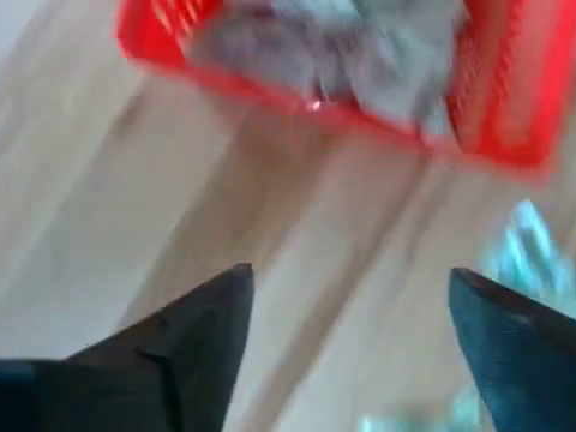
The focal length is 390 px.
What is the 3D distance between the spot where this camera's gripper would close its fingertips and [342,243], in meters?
0.08

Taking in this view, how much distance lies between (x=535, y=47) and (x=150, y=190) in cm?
16.9

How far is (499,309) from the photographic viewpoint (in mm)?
78

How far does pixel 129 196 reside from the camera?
0.560 ft

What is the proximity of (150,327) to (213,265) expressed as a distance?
0.356 ft

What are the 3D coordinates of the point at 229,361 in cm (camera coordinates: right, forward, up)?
(-1.3, 8.7, -3.2)

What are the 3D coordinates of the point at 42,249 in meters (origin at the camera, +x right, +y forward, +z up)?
(-0.100, 0.167, -0.014)

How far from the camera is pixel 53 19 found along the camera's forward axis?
0.531 ft

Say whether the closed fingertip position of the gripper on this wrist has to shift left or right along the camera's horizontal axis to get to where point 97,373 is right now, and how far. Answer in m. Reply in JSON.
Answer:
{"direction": "left", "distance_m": 0.041}

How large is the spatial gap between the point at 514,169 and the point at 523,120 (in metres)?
0.02

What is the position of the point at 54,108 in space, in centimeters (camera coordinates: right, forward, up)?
(-9.3, 16.4, 4.3)

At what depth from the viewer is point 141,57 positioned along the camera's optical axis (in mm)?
117

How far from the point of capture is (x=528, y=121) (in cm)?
14.3

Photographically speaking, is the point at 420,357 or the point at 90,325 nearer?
the point at 90,325

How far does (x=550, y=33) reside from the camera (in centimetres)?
14.2

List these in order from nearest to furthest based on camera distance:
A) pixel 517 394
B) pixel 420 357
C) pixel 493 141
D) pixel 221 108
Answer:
1. pixel 517 394
2. pixel 493 141
3. pixel 221 108
4. pixel 420 357

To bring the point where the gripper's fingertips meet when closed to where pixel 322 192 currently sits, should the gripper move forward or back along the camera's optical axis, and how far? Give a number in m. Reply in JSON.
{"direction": "forward", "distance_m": 0.076}

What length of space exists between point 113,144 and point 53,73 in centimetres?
3.5

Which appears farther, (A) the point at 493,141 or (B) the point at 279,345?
(B) the point at 279,345

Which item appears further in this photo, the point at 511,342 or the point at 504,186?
the point at 504,186

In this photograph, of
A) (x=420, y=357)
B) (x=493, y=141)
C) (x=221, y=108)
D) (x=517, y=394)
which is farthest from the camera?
(x=420, y=357)

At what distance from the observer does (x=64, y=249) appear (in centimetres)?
16.8

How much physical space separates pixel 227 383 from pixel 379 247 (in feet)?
0.40

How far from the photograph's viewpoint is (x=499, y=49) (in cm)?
16.5

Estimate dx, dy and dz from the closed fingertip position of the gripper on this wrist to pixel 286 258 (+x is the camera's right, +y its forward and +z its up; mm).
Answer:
(-20, 76, 0)

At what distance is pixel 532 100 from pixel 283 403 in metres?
0.17

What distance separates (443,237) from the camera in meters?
0.20
